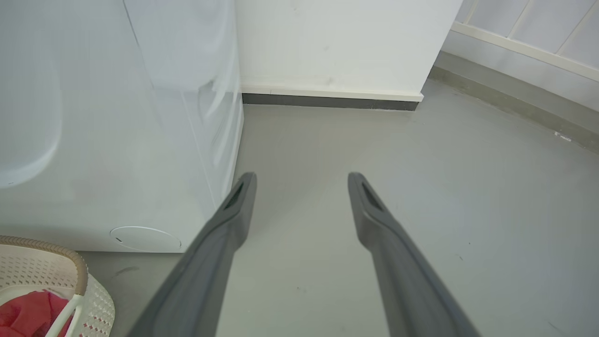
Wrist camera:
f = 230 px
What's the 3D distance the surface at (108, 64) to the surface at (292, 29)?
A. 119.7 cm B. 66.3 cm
B
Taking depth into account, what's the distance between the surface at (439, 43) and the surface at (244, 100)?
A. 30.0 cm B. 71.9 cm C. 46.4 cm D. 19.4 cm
B
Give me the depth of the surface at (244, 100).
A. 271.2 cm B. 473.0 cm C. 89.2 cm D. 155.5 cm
C
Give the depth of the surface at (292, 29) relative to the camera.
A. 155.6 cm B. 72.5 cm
B
